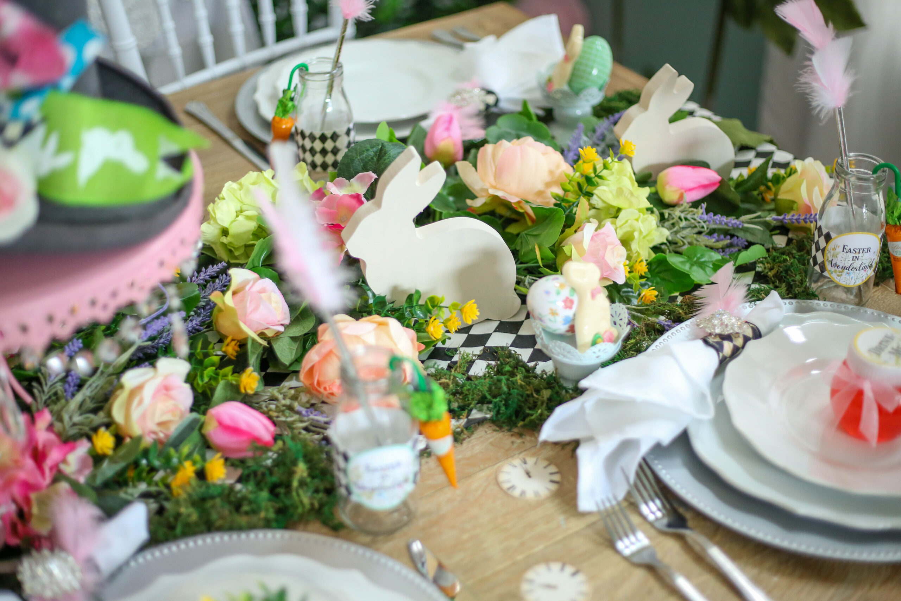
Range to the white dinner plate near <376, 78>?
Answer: The white dinner plate near <376, 78> sits about 127.5 centimetres away.
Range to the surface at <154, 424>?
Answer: The surface at <154, 424> sits about 75.8 centimetres away.
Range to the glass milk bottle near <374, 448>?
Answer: The glass milk bottle near <374, 448> sits about 69.1 centimetres away.
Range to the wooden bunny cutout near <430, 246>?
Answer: The wooden bunny cutout near <430, 246> sits about 88.3 centimetres away.
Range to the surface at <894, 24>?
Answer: The surface at <894, 24> sits about 150.3 centimetres away.
